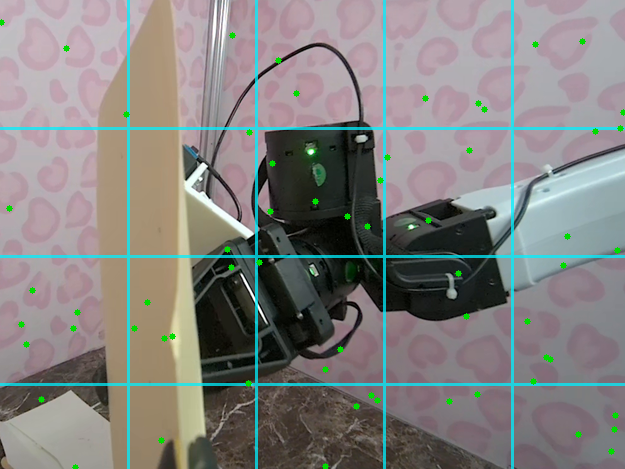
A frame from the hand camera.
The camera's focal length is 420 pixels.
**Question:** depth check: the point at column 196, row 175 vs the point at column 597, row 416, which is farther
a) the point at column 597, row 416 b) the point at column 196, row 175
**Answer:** a) the point at column 597, row 416

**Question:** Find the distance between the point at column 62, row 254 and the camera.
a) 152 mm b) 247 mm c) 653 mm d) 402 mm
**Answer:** c) 653 mm

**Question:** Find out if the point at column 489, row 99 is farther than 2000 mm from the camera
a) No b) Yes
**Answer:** a) No

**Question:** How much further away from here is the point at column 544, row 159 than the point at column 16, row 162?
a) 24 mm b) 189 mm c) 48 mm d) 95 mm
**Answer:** b) 189 mm

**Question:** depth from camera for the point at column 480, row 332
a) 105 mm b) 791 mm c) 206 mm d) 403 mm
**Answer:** b) 791 mm

